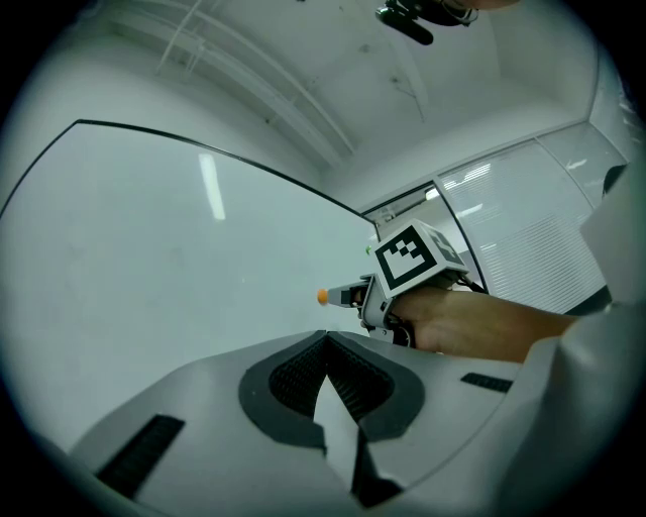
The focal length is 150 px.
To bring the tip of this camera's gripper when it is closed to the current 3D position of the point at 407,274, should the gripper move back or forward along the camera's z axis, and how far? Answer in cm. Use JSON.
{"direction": "forward", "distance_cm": 2.1}

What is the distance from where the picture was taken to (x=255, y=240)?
0.289 m

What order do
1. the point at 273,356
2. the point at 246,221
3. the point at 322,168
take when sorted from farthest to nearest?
the point at 322,168 > the point at 246,221 > the point at 273,356

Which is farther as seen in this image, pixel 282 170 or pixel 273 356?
pixel 282 170

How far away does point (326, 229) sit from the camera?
43.1 cm

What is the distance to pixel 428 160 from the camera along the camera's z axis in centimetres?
121.1

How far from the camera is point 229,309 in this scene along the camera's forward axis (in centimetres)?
21.5

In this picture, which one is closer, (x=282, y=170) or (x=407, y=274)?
(x=407, y=274)

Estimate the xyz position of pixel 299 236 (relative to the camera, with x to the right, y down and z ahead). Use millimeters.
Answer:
(-60, -49, 361)

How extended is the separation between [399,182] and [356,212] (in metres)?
1.171

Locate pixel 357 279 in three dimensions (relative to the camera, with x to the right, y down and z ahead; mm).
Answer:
(98, 65, 434)

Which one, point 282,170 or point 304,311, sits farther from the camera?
point 282,170

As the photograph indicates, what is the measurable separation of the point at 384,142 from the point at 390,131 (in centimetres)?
23.0

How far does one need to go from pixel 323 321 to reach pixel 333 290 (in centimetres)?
11.9

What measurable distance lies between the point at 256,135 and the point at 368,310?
192.4 cm

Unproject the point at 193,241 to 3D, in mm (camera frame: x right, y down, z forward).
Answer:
(-223, -26, 213)

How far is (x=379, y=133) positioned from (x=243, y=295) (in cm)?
251.2

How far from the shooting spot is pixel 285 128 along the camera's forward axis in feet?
5.309

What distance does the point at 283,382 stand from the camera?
59mm

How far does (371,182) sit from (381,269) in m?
1.754

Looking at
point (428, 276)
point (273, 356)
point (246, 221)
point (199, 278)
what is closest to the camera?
point (273, 356)

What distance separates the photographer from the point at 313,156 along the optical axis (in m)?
2.008

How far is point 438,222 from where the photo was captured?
2365 millimetres

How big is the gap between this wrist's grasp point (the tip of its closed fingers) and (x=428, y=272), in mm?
92

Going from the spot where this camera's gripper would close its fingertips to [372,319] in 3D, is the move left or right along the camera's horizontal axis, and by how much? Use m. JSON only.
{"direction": "right", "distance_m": 0.044}

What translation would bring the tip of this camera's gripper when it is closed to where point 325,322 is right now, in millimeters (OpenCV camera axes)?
(-5, 89, 204)

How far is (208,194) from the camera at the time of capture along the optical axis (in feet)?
0.837
